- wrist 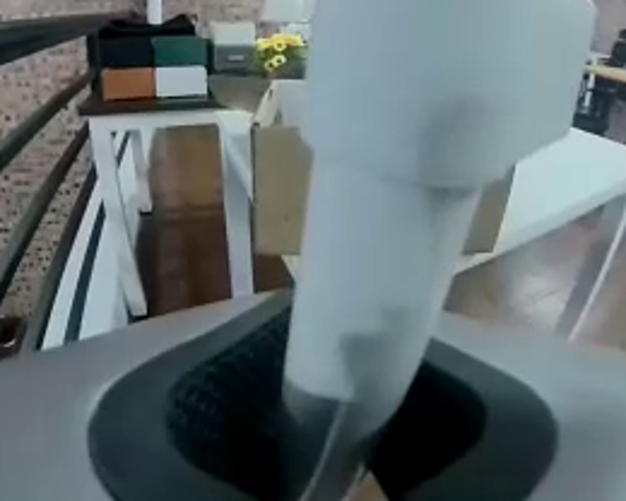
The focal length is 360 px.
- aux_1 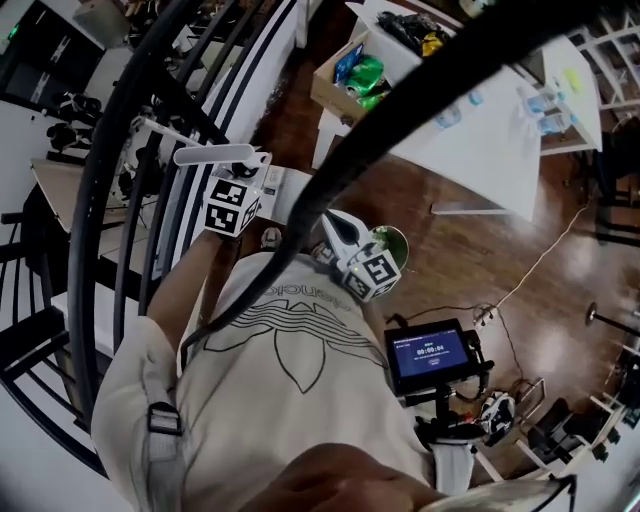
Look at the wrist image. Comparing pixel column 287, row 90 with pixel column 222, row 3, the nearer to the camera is pixel column 287, row 90.
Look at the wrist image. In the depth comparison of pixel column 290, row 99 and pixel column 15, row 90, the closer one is pixel column 290, row 99.
